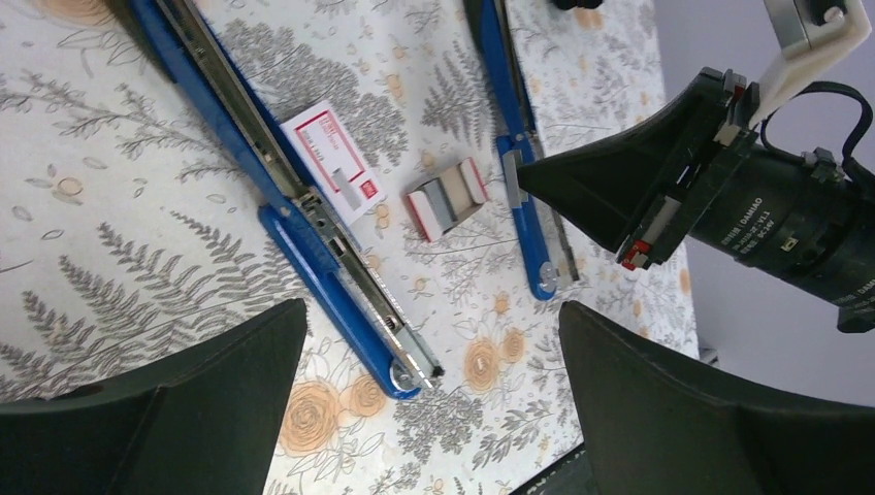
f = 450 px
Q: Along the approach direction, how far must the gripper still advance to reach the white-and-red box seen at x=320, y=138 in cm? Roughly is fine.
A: 13 cm
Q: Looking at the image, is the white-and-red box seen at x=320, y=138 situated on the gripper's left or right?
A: left
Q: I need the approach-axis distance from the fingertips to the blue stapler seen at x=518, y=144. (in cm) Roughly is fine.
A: 23 cm
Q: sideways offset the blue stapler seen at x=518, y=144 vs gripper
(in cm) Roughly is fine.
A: 7 cm right
